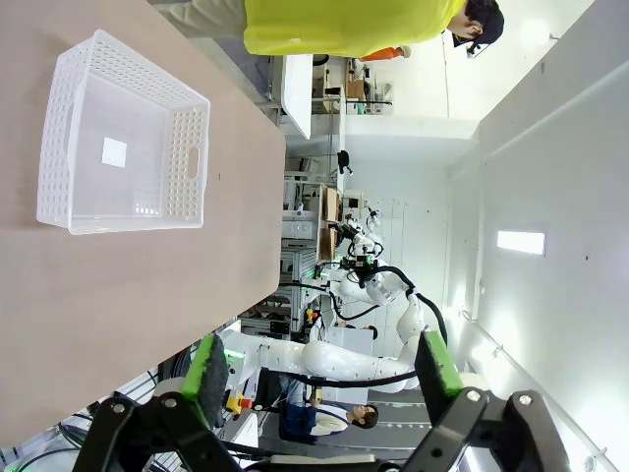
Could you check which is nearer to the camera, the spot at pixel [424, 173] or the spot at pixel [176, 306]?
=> spot at pixel [176, 306]
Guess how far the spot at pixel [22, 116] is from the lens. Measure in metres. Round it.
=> 0.26
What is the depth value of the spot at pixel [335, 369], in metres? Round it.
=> 1.04
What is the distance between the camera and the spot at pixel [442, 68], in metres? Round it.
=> 3.94
